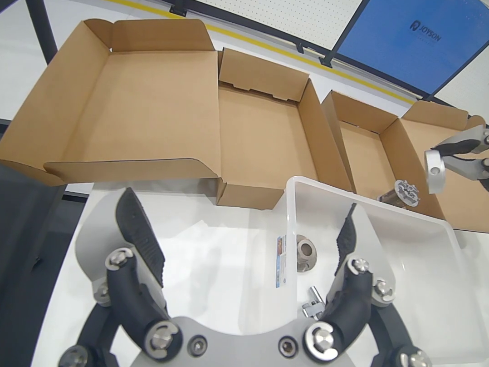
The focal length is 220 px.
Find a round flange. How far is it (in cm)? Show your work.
Location: (307, 252)
Edge pixels: (306, 238), (306, 271)
Apparent size = 271 − 238 = 33 px
Real size ≈ 5.0 cm
Distance from the camera = focal length × real size / apparent size = 220 × 5.0 / 33 = 33.3 cm
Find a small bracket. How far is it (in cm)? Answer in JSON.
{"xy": [314, 300], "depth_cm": 30.8}
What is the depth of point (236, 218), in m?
0.340
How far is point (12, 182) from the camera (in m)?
0.460
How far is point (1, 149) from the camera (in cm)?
22.7
